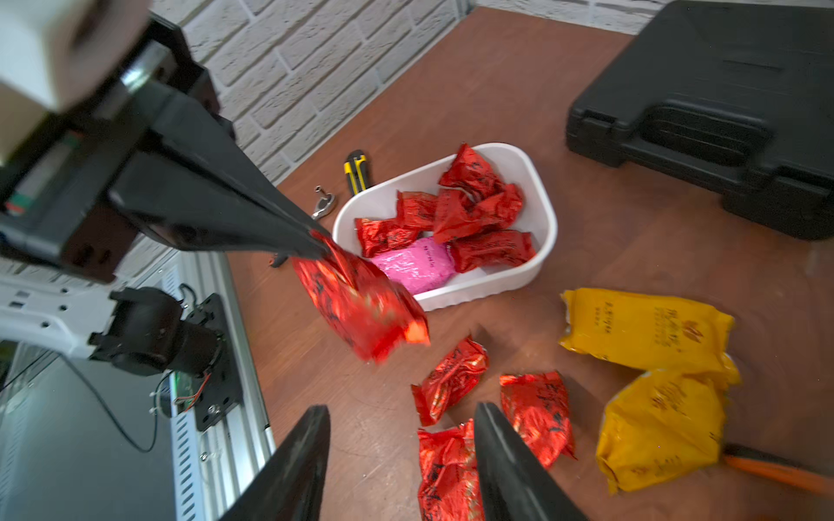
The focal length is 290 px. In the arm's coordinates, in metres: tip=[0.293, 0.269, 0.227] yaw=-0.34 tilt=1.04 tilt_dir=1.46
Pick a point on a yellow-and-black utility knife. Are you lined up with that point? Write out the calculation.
Yellow-and-black utility knife: pixel (357, 174)
Spot straight below the gripper: (489, 435)
Offset right in the image ≈ -0.170 m
Offset up in the image ≈ 0.361 m
Image right, in the arm's axes = (cos(yaw), sin(yaw)) = (cos(-0.34), sin(-0.34)) = (0.943, -0.333)
Image up, in the arm's axes = (-sin(yaw), cos(yaw)) = (0.333, 0.943)
Move = offset right × image right + offset up × image up = -0.170 × (0.943, -0.333) + 0.361 × (0.333, 0.943) = (-0.040, 0.397) m
Goal = tip + move = (0.293, 0.269) + (-0.040, 0.397) = (0.253, 0.666) m
Length of the move = √((-0.040)² + 0.397²) = 0.399 m
Lined up (within 0.02 m)? 0.399 ≥ 0.02, so no
